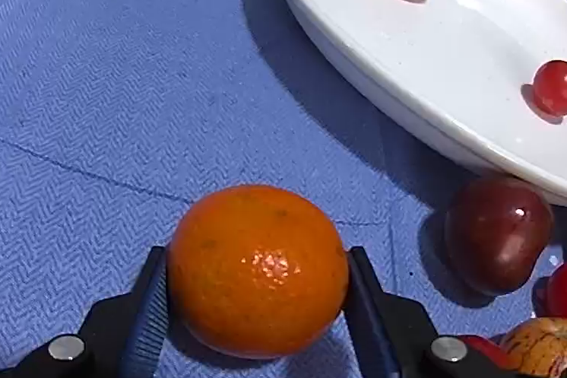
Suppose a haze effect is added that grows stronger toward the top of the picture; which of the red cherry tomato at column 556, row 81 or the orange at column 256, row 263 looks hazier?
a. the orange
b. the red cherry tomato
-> b. the red cherry tomato
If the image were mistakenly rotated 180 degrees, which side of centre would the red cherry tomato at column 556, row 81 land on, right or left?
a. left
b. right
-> a. left
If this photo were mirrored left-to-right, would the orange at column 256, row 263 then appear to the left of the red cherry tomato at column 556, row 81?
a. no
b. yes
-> a. no
